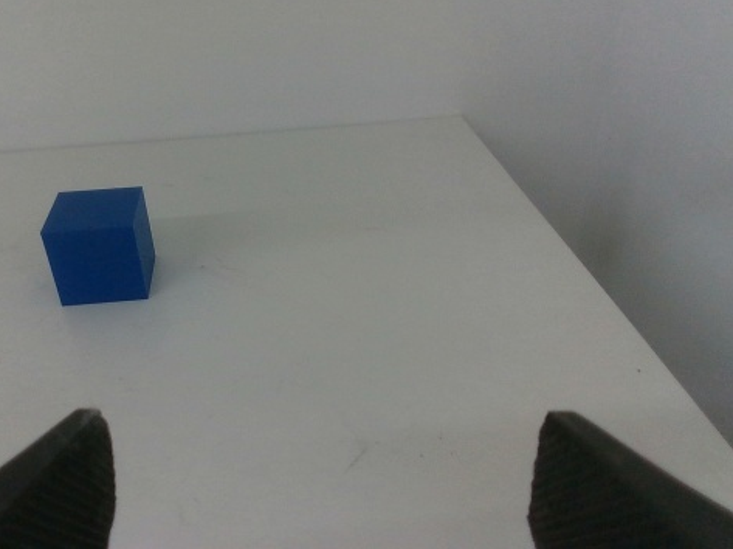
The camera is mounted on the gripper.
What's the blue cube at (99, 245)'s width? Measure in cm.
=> 6.1 centimetres
